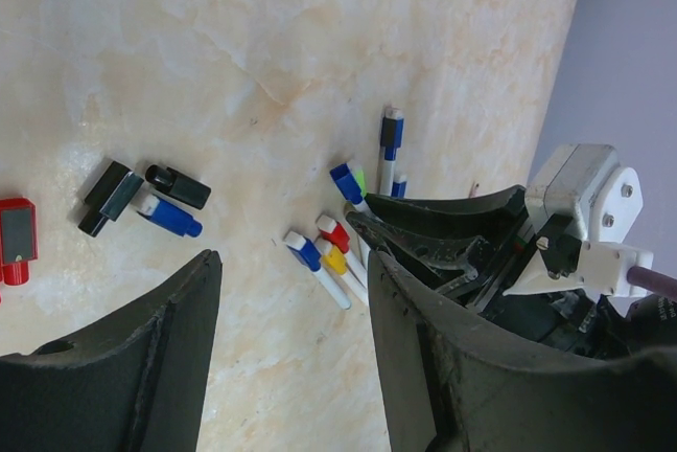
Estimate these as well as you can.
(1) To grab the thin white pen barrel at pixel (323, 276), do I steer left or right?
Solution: right
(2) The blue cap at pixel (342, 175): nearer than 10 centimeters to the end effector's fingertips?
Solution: No.
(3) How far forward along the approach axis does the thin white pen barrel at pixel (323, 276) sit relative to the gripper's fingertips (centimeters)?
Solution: 9.1
